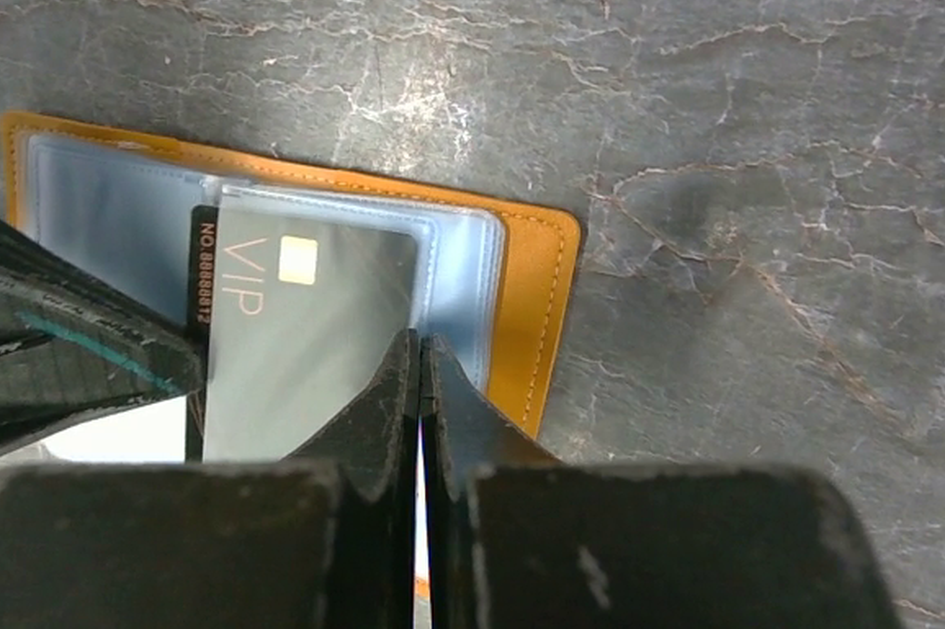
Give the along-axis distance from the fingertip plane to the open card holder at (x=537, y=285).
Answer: Roughly 0.9 centimeters
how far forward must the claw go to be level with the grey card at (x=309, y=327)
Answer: Roughly 0.7 centimeters
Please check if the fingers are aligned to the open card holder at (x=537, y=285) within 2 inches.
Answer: Yes
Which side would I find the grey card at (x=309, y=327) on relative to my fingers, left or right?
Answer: Left
